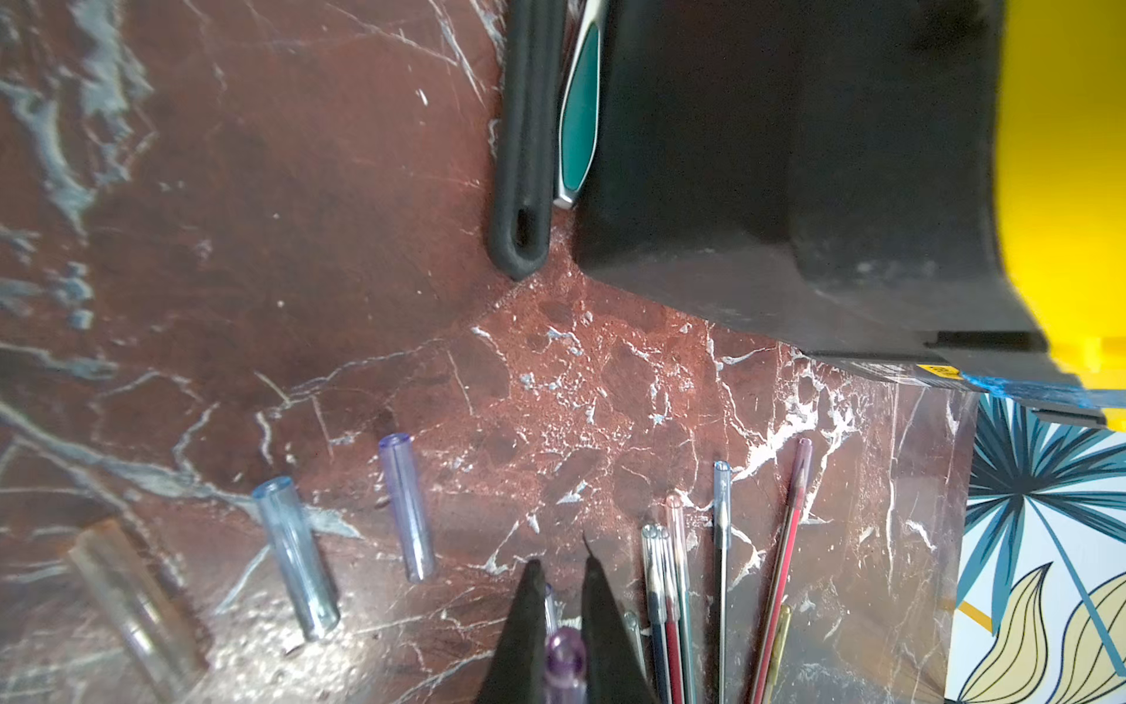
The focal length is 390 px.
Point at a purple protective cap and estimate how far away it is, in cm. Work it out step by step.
Location: (396, 458)
Edge pixels: (391, 434), (422, 581)
Apparent size = sqrt((422 - 391)^2 + (581 - 434)^2) = 150 px
Real size: about 5.0 cm
Depth = focal length * real size / apparent size = 390 * 5.0 / 150 = 13.0 cm
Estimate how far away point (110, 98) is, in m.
0.098
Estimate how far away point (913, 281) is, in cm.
7.1
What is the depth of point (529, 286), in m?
0.164
